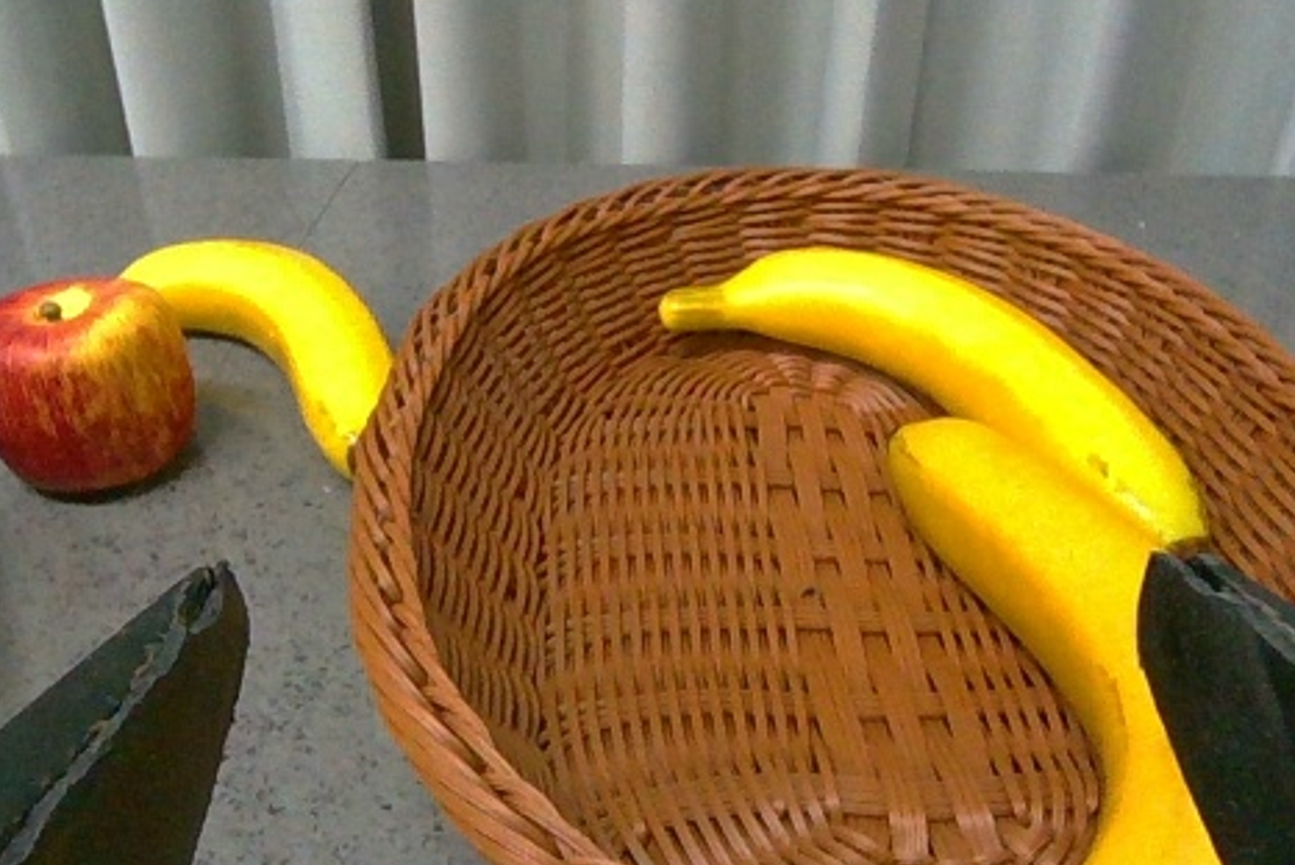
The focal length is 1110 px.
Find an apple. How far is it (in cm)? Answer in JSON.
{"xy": [76, 365], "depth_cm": 34.7}
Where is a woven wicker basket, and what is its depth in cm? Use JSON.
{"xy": [743, 744], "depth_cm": 27.1}
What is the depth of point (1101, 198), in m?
0.60
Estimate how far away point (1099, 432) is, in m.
0.32
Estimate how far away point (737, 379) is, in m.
0.41
